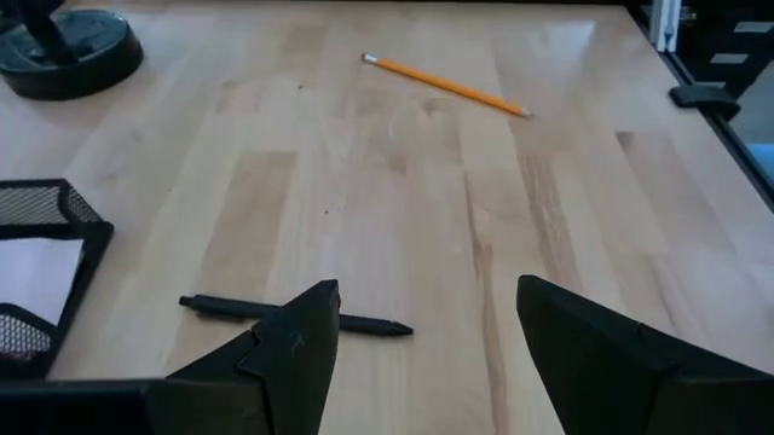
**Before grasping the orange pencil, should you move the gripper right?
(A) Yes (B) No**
A

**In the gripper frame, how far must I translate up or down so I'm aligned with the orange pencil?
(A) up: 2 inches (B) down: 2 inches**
A

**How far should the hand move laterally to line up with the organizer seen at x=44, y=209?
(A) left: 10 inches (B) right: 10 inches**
A

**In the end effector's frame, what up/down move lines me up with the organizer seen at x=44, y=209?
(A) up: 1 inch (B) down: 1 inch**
B

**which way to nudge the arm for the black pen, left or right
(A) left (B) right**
A

